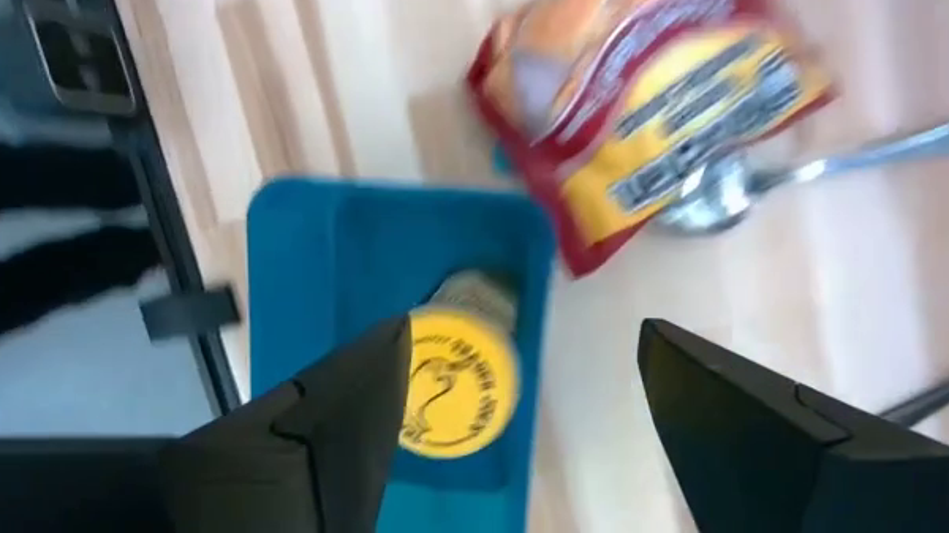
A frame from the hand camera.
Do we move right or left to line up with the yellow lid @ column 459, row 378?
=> left
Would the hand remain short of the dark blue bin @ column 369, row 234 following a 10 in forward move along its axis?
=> no
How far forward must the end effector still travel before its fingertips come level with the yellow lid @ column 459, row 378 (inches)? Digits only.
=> 1.6
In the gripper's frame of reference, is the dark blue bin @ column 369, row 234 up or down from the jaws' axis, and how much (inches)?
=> 1.3 down
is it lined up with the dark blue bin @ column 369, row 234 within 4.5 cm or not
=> no
